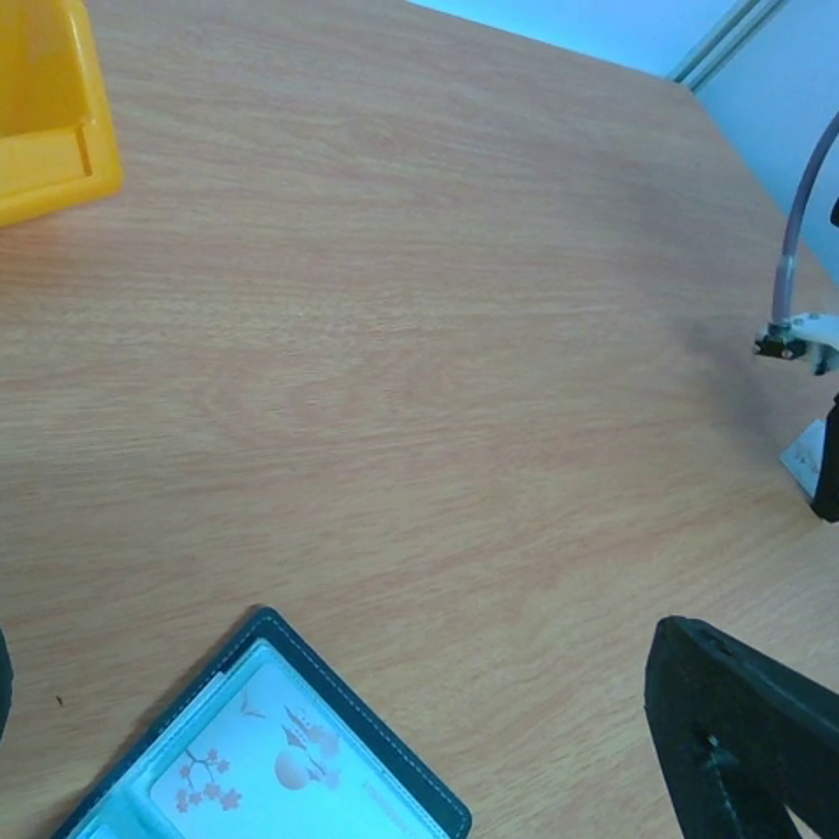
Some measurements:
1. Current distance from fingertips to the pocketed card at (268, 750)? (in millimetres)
139 mm
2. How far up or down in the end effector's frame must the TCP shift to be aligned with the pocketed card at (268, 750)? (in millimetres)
down: 115 mm
